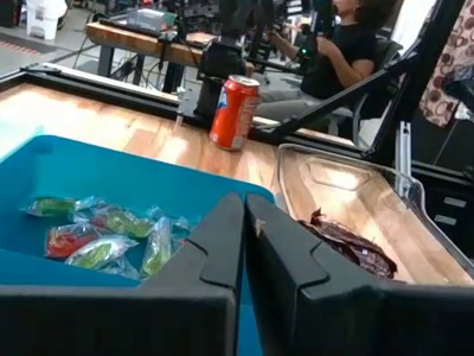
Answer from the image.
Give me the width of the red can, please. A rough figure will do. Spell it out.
Six centimetres
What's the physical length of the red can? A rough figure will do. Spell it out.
Thirteen centimetres
